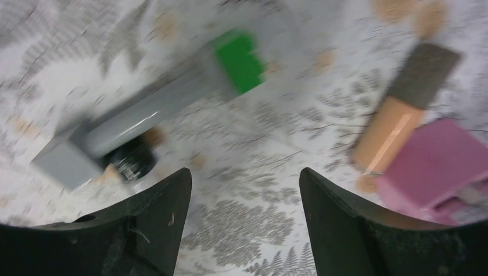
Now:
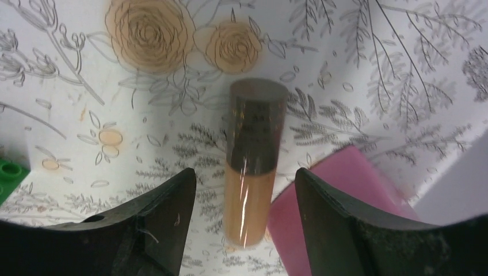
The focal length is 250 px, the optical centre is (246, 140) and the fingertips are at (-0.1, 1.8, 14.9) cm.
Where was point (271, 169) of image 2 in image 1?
[423, 109]
